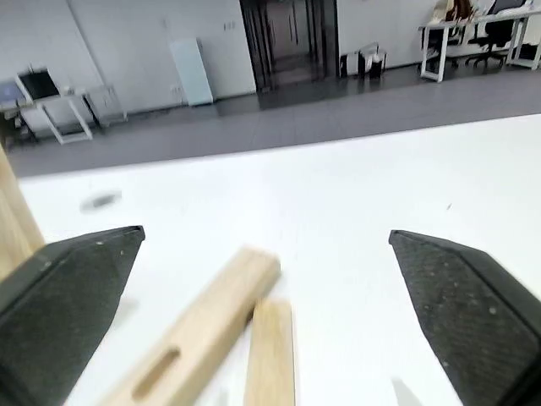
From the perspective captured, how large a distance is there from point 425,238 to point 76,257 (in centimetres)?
9.9

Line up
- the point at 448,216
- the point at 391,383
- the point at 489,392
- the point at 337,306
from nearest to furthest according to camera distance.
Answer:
the point at 489,392 → the point at 391,383 → the point at 337,306 → the point at 448,216

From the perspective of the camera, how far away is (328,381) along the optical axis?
135 millimetres

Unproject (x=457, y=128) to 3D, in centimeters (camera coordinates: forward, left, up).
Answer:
(37.8, -27.8, 13.1)

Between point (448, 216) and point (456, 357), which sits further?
point (448, 216)

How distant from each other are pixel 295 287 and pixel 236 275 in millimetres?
45

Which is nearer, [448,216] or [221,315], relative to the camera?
[221,315]

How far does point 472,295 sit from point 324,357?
0.346ft

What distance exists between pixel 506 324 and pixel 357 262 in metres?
0.153

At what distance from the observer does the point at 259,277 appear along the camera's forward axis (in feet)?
0.616

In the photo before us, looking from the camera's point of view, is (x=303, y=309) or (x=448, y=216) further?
(x=448, y=216)

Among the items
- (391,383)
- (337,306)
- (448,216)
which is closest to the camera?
(391,383)

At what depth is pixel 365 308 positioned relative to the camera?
6.58 inches

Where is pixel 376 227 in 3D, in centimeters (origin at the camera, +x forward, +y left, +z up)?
(23.4, -9.8, -0.9)

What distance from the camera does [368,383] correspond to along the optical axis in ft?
0.434

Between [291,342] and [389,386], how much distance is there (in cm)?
5.4

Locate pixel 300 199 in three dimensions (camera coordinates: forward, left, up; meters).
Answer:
(0.294, -0.036, 0.021)

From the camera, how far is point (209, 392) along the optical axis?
14.2cm

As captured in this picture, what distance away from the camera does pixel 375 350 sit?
145mm

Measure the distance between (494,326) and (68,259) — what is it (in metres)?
0.099

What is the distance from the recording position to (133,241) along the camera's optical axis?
0.310 ft

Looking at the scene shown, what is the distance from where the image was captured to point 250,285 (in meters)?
0.182

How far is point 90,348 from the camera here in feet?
0.235
